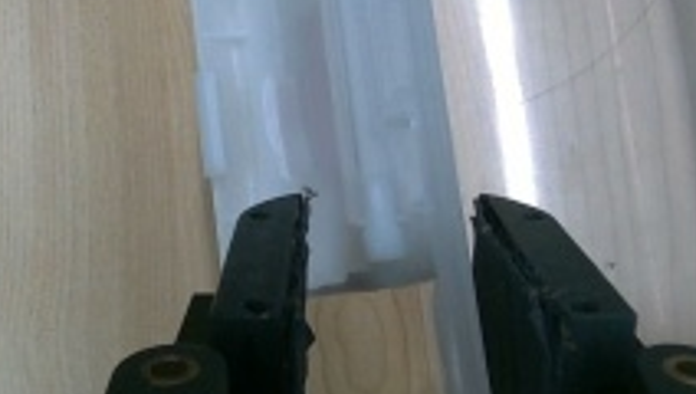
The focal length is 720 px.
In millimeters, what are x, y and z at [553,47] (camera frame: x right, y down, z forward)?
(53, -38, 185)

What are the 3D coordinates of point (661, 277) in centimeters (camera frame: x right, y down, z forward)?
(7.8, 2.0, 17.8)

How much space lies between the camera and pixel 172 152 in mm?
184

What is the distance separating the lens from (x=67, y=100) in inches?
7.34

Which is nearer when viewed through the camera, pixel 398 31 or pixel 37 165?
pixel 398 31

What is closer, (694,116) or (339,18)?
(339,18)

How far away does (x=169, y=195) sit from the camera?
18.3 cm

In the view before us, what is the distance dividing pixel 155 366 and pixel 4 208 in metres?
0.133

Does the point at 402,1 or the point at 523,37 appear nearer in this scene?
the point at 402,1

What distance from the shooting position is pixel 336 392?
17.6 centimetres

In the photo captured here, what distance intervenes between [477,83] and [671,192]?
0.056m

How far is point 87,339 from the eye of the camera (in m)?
0.179

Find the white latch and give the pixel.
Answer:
(293,113)

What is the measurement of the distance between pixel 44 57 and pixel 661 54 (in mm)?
161

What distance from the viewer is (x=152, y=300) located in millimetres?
180

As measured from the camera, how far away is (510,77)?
0.606ft

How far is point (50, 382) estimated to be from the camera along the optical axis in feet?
0.583

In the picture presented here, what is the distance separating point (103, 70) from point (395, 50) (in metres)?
0.136
